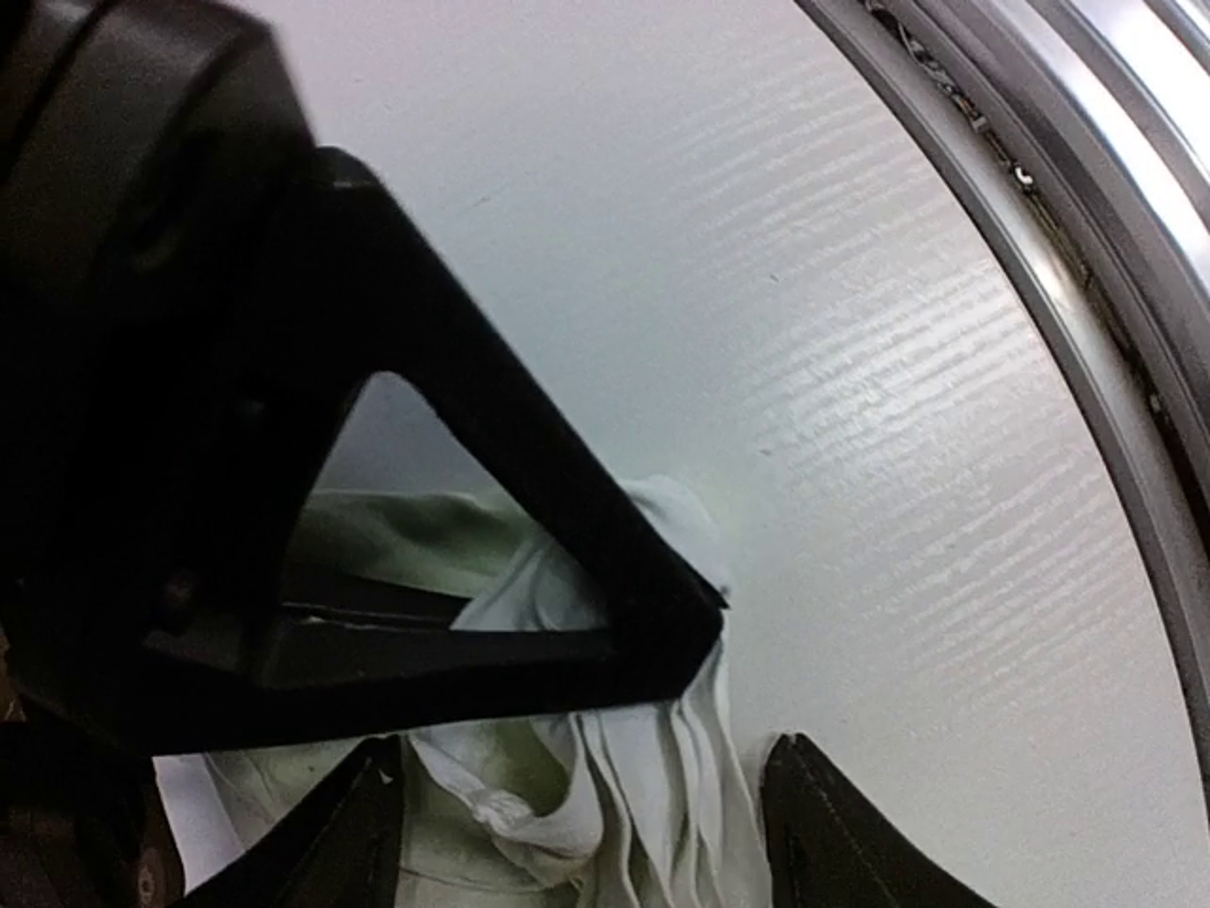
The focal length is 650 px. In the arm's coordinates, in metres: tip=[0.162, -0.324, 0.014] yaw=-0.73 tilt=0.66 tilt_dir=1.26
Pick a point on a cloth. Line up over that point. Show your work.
Cloth: pixel (607, 808)
Where the gripper would land: (593, 766)
Gap right in the picture: about 0.002 m
Gap up in the picture: about -0.007 m
Picture right, in the arm's axes = (cos(yaw), sin(yaw)) = (cos(-0.73), sin(-0.73)) = (0.745, -0.667)
Picture up, in the arm's axes = (-sin(yaw), cos(yaw)) = (0.667, 0.745)
Move = gap right * picture right + gap up * picture up = 0.002 * (0.745, -0.667) + (-0.007) * (0.667, 0.745) = (-0.003, -0.007) m
Goal = tip + move = (0.162, -0.324) + (-0.003, -0.007) = (0.159, -0.331) m
Length of the move = sqrt((-0.003)^2 + (-0.007)^2) = 0.008 m
Lined up to begin with (within 0.02 m)? 0.008 < 0.02, so yes
